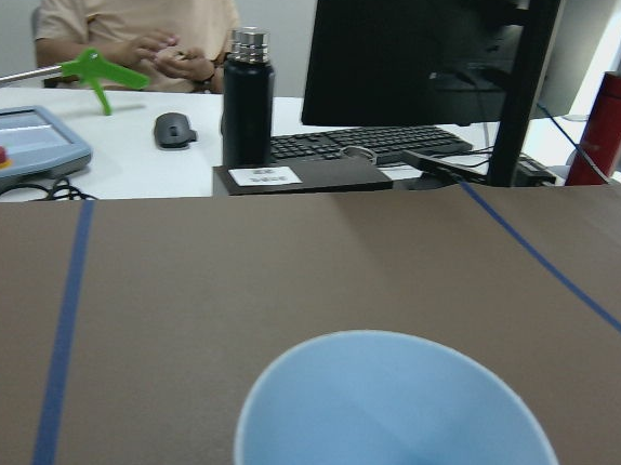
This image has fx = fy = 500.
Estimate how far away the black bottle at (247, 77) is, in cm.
60.7
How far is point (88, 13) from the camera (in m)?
1.230
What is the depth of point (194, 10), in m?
1.333
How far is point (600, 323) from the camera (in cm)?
40.7
